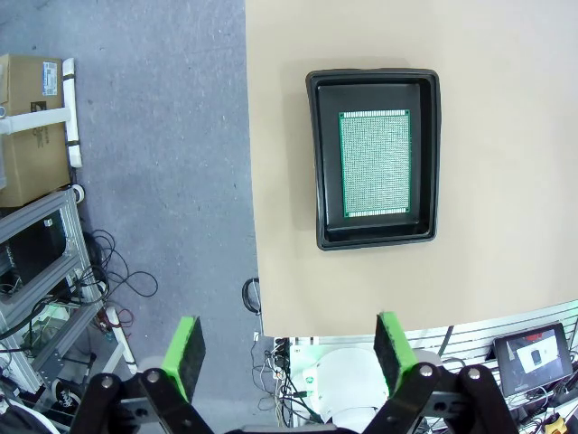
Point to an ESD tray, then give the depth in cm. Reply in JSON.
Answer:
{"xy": [320, 163], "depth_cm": 32.1}

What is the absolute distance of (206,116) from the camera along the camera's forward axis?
3.818 feet

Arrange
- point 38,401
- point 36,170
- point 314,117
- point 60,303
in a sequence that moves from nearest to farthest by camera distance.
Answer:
point 314,117
point 36,170
point 60,303
point 38,401

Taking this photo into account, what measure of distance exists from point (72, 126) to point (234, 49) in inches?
30.24

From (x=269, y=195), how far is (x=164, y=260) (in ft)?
3.867

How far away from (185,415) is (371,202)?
32.7cm

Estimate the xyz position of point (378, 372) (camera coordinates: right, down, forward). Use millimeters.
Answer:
(177, 299, 577)

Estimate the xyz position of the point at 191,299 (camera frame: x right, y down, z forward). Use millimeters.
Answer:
(-467, 374, 1471)

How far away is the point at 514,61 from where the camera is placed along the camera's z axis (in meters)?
0.300

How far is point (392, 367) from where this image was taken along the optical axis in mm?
110

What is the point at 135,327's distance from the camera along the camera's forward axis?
1.556 m

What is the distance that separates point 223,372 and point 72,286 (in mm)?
938

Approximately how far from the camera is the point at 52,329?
1365 mm

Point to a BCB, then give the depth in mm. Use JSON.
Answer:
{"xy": [375, 163], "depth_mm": 352}

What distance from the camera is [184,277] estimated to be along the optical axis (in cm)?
142.5

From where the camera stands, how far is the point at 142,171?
1.245m

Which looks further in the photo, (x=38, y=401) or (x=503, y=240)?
(x=38, y=401)

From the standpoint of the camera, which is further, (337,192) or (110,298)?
(110,298)

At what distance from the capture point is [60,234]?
1141 millimetres
